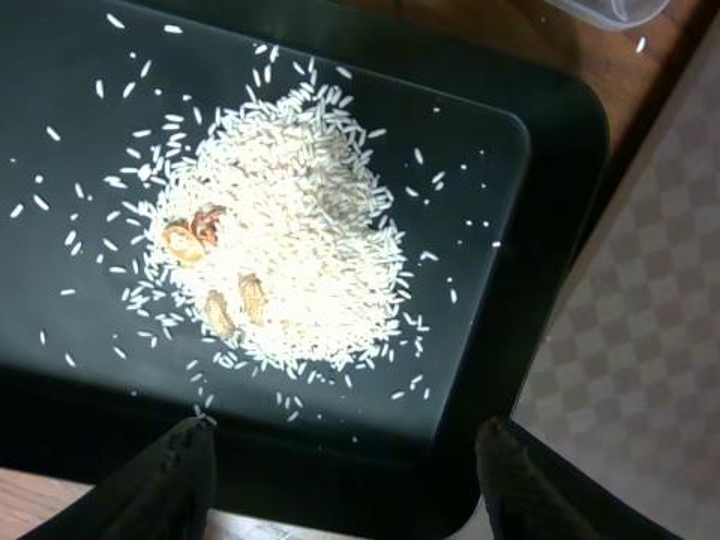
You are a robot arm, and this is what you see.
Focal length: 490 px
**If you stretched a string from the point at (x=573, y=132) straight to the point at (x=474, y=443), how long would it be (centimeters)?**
approx. 12.8 cm

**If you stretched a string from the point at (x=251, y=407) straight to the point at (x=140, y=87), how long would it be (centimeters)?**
approx. 14.1 cm

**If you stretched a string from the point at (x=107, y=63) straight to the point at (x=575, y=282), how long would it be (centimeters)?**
approx. 21.1 cm

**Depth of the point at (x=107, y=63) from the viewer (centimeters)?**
approx. 18.1 cm

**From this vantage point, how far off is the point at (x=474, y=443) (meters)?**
approx. 0.204 m

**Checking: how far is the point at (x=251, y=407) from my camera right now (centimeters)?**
approx. 21.8 cm

